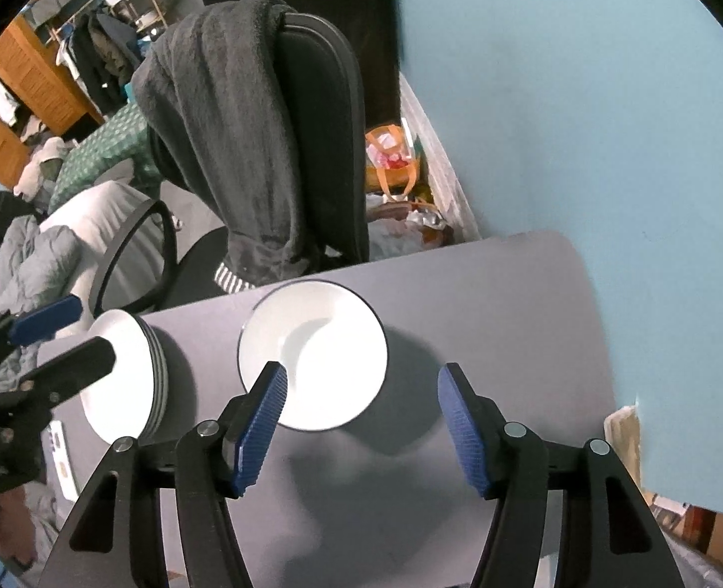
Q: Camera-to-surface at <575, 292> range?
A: 0.29 m
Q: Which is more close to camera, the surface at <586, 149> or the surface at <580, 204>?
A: the surface at <586, 149>
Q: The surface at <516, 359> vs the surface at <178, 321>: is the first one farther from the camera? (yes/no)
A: no
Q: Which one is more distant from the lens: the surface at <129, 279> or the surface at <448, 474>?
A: the surface at <129, 279>
